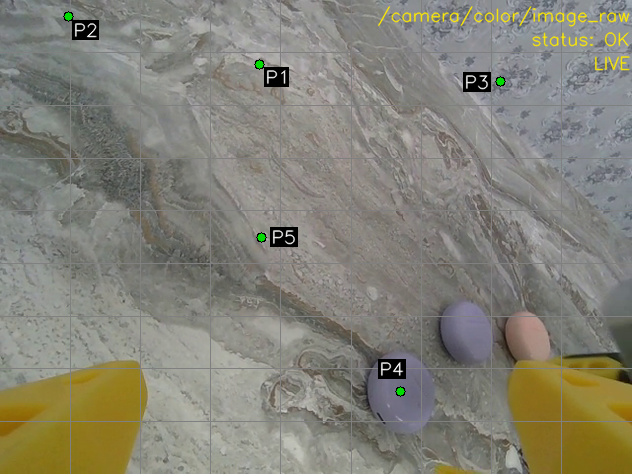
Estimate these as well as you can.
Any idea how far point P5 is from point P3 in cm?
About 44.8 cm.
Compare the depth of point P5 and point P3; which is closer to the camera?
Point P5.
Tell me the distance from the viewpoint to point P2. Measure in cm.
About 22.3 cm.
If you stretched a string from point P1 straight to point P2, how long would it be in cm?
About 12.5 cm.
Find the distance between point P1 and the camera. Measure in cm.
About 29.7 cm.
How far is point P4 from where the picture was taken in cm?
About 24.3 cm.
